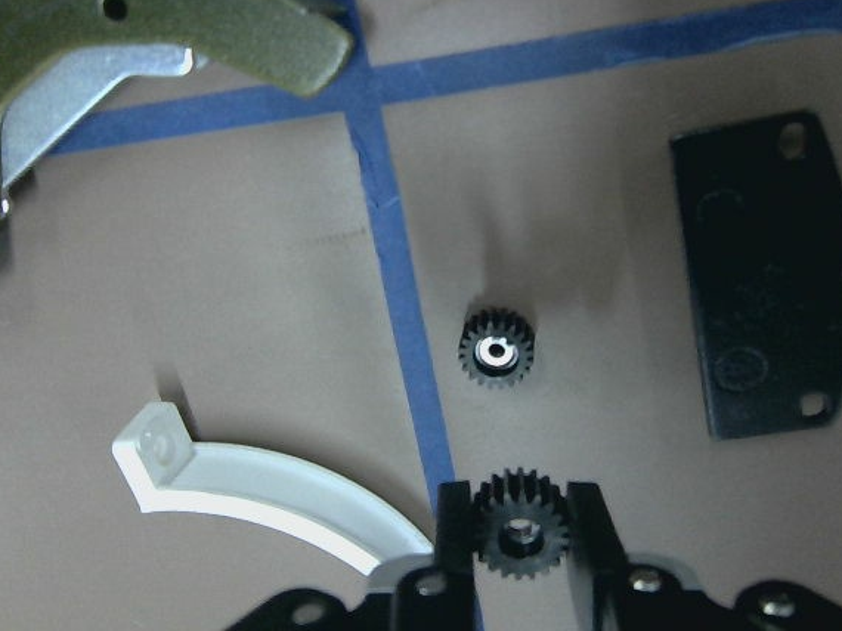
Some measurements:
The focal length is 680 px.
1. In the real world, how wide is the small black toothed bearing gear near column 495, row 349 (cm)?
That'd be about 2.1 centimetres.
2. Estimate the distance between the camera and the small black toothed bearing gear near column 495, row 349. In cm, please.
Close to 19.8 centimetres.
